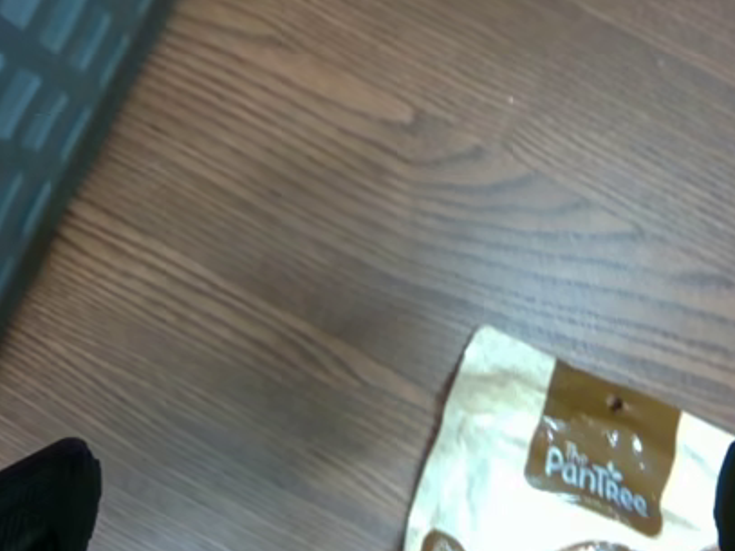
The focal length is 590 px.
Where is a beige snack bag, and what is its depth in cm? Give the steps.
Position in the image: (564, 501)
Edge pixels: (433, 453), (707, 549)
Span in pixels = √((707 - 433)² + (549 - 453)²) = 290 px
Actual span ≈ 14.6 cm
Distance = focal length × actual span / span in pixels = 590 × 14.6 / 290 = 29.7 cm
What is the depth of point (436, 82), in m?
0.304
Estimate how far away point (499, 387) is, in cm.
29.0
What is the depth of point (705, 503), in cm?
28.9
